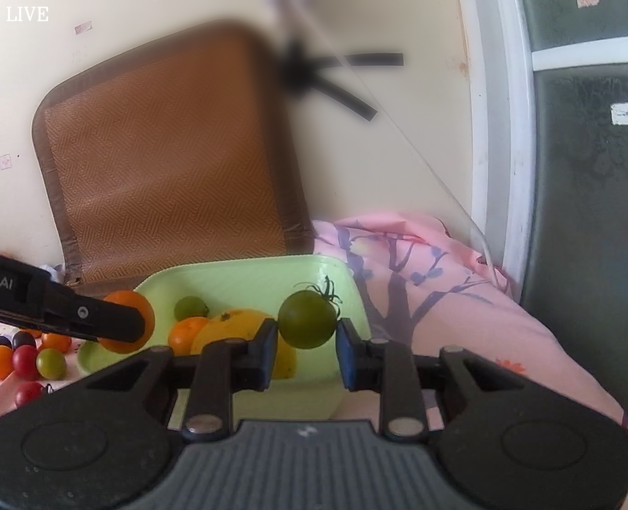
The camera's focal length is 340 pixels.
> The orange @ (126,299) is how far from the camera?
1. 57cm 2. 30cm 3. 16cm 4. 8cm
3
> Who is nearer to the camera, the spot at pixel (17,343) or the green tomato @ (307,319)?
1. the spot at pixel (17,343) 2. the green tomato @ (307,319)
2
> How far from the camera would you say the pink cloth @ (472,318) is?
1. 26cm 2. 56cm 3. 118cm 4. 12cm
1
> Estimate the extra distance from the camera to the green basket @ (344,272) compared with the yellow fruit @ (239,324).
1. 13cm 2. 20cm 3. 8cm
3
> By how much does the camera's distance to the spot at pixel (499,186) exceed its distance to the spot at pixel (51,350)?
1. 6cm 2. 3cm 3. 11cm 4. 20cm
4
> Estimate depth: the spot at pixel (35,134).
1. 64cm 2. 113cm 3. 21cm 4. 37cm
4
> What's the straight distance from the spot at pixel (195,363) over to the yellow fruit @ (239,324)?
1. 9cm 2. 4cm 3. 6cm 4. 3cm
1
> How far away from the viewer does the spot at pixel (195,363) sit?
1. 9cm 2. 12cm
1
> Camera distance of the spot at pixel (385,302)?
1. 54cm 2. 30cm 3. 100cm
2
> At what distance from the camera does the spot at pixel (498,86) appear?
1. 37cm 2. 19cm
1
